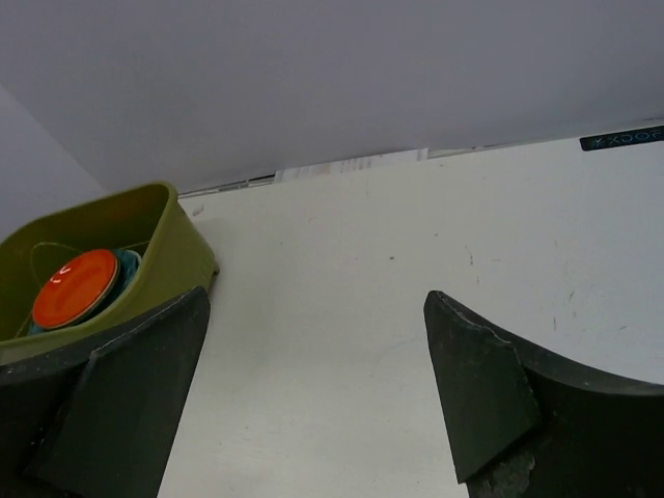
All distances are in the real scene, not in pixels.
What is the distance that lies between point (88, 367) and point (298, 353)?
19.00 inches

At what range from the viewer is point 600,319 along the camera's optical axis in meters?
0.436

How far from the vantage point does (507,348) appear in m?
0.091

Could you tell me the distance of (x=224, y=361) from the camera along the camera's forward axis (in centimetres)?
58.4

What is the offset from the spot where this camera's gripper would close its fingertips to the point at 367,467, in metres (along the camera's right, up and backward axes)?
(0.044, -0.207, -0.276)

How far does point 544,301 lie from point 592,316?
51 mm

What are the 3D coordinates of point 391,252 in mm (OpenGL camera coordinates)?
(88, 4, -602)

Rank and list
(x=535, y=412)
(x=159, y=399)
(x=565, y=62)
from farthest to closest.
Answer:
(x=565, y=62) > (x=159, y=399) > (x=535, y=412)

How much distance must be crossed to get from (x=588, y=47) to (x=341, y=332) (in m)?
0.527

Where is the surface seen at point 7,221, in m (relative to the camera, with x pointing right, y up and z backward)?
(-0.644, 0.067, -0.797)

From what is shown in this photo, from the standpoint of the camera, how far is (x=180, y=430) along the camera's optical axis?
21.13 inches

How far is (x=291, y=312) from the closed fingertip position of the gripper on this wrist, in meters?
0.457

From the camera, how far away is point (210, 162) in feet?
2.904

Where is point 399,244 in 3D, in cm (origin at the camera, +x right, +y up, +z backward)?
(10.1, 1.6, -60.7)

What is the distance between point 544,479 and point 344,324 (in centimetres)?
48.4

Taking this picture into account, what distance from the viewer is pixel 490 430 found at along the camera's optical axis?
9.1 cm

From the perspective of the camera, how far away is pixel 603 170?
0.560 m

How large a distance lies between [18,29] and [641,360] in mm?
1040

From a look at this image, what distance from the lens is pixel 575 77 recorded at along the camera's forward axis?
0.599 meters

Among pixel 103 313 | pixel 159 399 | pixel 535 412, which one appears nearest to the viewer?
pixel 535 412

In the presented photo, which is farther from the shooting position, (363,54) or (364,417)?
(363,54)

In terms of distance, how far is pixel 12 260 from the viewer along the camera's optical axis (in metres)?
0.715

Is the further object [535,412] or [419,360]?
[419,360]

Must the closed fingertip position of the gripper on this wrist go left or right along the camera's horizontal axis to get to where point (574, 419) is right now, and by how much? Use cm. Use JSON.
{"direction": "right", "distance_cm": 4.2}

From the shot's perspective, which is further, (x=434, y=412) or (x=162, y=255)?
(x=162, y=255)

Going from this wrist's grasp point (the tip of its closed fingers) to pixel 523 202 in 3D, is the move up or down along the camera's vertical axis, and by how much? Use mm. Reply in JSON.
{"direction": "up", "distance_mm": 91}

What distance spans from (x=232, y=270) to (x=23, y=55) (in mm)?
567
